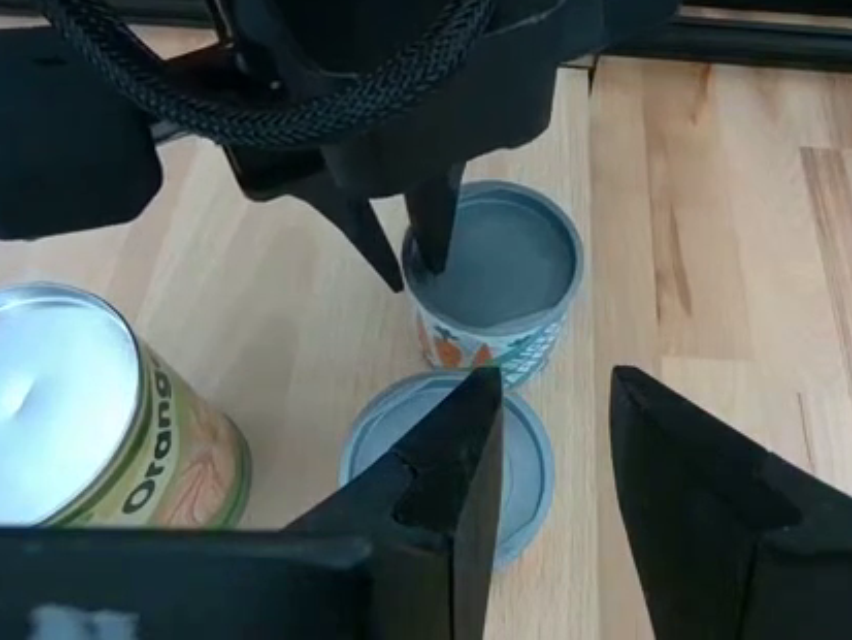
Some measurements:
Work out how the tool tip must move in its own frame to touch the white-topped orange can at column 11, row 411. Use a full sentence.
The move that takes the tool tip to the white-topped orange can at column 11, row 411, in its own frame, is 13.5 centimeters to the left, 3.6 centimeters down and 5.2 centimeters forward.

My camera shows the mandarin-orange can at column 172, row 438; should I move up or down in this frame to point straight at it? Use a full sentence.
Pointing the TCP at the mandarin-orange can at column 172, row 438 means moving it in the image down.

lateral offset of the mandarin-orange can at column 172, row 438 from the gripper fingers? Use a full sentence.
The side-to-side move that centers the gripper on the mandarin-orange can at column 172, row 438 is 10.2 centimeters to the left.

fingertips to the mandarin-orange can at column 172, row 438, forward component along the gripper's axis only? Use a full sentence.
In the gripper's forward direction, the gap from the tips to the mandarin-orange can at column 172, row 438 measures 6.6 centimeters.

